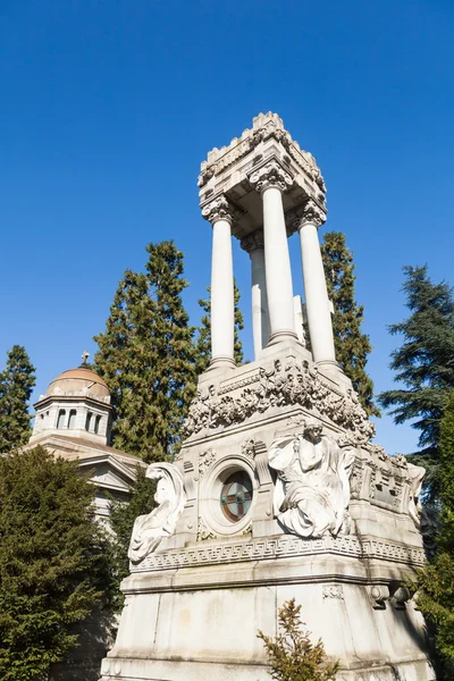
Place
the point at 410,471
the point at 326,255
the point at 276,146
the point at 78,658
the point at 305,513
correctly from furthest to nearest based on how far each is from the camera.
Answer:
the point at 326,255 > the point at 78,658 > the point at 276,146 > the point at 410,471 > the point at 305,513

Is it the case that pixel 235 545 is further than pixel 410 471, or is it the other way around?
pixel 410 471

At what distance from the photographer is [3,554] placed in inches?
597

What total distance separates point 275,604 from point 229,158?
12.5 metres

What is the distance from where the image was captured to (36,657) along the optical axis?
1484 cm

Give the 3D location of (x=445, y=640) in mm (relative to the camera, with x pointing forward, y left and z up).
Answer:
(7977, -3483, -4786)

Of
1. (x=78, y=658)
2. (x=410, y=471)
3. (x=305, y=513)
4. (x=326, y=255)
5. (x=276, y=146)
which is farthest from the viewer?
(x=326, y=255)

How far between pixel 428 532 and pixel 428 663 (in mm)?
3490

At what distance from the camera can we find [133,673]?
9414 millimetres

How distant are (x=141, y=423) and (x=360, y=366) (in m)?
13.0

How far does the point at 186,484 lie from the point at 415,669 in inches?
217

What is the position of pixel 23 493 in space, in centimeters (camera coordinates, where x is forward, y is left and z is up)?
(1678, 683, -512)

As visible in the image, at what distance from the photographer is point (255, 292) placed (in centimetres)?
1585

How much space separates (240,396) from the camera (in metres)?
11.3

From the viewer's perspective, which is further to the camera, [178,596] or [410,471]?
[410,471]

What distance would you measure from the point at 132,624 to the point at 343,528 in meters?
5.07

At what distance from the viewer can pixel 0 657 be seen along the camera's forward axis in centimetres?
1439

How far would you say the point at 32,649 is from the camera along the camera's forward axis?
1492cm

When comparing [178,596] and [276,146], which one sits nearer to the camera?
[178,596]

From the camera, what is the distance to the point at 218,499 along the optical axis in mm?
10836

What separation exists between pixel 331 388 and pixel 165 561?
531cm

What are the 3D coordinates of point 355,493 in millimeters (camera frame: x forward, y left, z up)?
(9797, -2523, -2989)

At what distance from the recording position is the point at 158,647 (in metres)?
9.51
